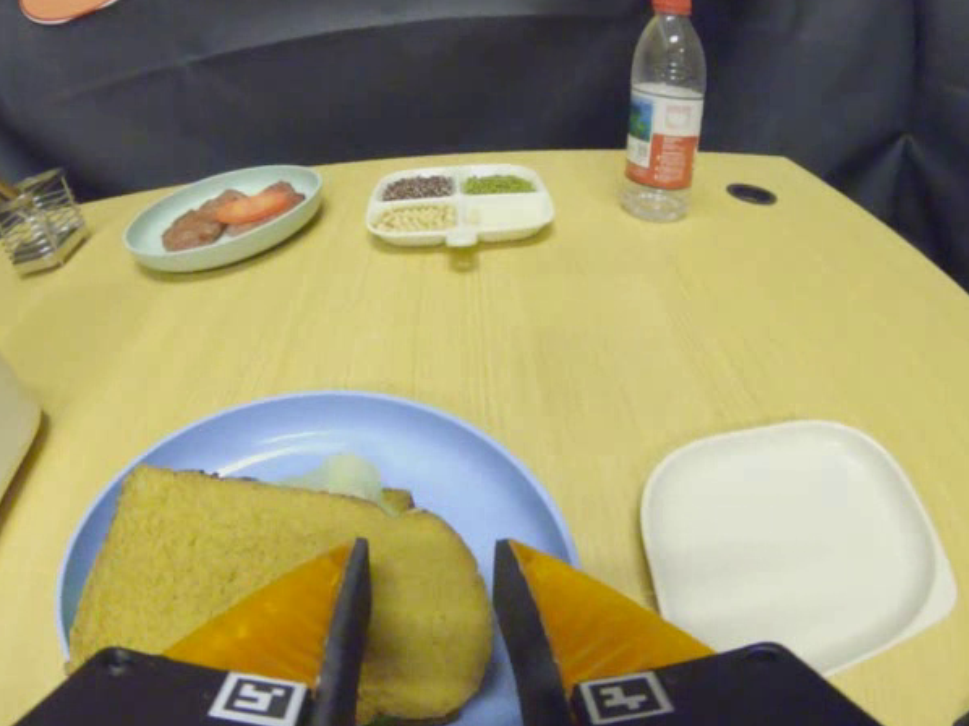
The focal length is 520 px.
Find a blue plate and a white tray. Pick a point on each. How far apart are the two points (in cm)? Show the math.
Blue plate: pixel (263, 439), depth ≈ 23.5 cm
White tray: pixel (486, 217), depth ≈ 42.6 cm
Offset in the image plane ≈ 20.4 cm
Depth offset = 42.6 − 23.5 = 19.1 cm
Total distance = √(offset in the image plane² + depth offset²) = √(20.4² + 19.1²) = 27.9 cm
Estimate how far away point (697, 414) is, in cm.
24.9
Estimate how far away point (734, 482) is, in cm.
20.4
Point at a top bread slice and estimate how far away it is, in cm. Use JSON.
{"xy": [422, 666], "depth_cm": 11.6}
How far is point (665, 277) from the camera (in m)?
0.365
